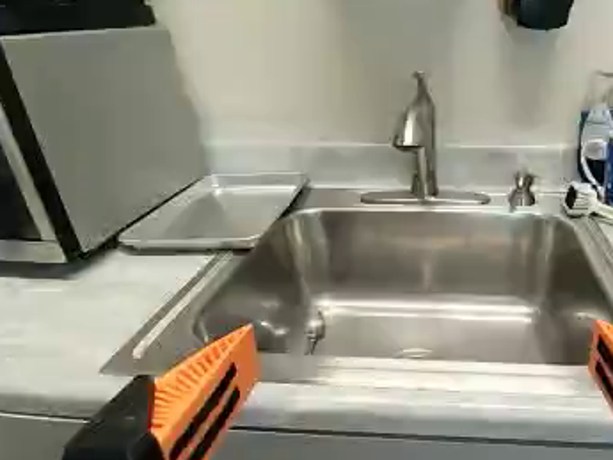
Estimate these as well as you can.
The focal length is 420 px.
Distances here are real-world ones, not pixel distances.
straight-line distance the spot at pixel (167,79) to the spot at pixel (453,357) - 0.741 m.
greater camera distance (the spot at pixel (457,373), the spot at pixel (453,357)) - The spot at pixel (453,357).
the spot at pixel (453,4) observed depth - 0.751 m.
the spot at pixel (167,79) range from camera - 0.891 m.
